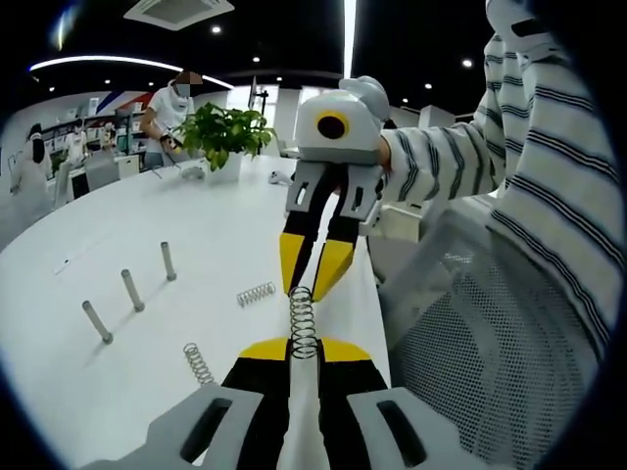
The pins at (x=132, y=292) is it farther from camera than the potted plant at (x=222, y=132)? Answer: No
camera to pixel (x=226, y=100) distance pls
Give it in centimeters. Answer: Roughly 464.0 cm
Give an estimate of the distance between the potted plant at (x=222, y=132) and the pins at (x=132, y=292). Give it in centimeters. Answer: Roughly 65.6 cm
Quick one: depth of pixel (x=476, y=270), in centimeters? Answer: Roughly 18.4 cm
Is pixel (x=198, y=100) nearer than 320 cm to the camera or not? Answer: No
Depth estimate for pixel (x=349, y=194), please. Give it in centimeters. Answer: Roughly 17.1 cm
